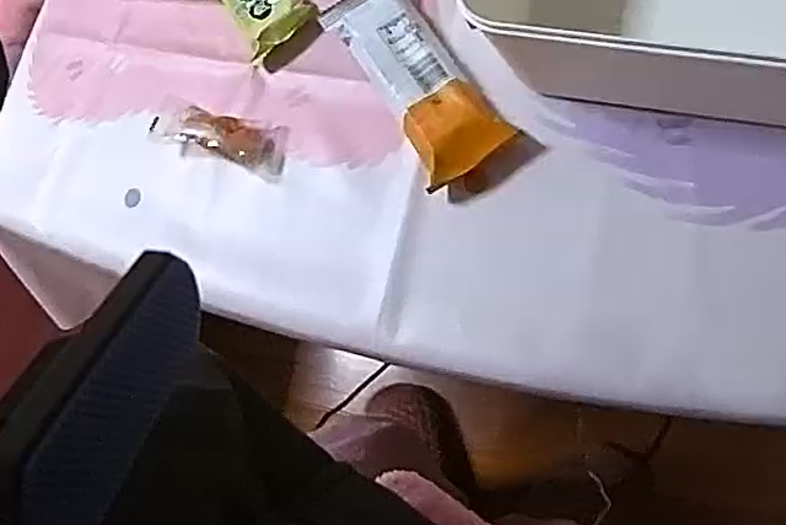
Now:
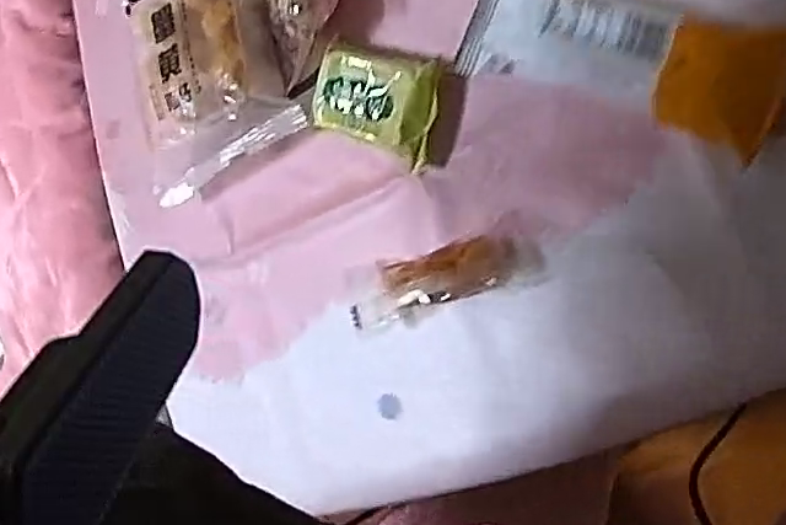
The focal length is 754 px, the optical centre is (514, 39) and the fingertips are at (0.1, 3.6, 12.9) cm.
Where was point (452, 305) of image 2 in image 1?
[213, 158]
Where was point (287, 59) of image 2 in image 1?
out of view
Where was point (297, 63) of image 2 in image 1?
out of view
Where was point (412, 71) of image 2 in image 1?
[294, 3]
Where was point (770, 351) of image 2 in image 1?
[366, 322]
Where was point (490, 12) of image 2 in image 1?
[361, 0]
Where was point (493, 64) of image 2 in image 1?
[339, 31]
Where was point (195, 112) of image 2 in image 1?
out of view
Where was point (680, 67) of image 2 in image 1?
[434, 103]
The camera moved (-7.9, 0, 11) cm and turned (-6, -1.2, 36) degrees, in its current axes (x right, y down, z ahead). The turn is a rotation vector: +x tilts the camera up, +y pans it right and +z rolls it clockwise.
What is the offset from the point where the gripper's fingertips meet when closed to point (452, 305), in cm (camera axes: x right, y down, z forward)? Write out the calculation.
Match in image 1: (213, 158)
Lens distortion: too large to triangulate
Estimated depth ≈ 31.7 cm
Right of the camera ≈ -2.7 cm
Down from the camera ≈ 11.7 cm
From the fingertips = (right, down, depth) − fingertips = (-2.7, 11.7, 31.7) − (0.1, 3.6, 12.9) = (-2.8, 8.1, 18.8) cm
Would the fingertips close on that exact spot? no
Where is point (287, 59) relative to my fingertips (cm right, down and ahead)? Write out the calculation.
Match in image 1: out of view, so can't triangulate
Estimated depth ≈ 35.8 cm
Right of the camera ≈ -11.1 cm
Down from the camera ≈ 1.0 cm
From the fingertips = (right, down, depth) − fingertips = (-11.1, 1.0, 35.8) − (0.1, 3.6, 12.9) = (-11.2, -2.6, 22.9) cm
Would the fingertips close on that exact spot? no
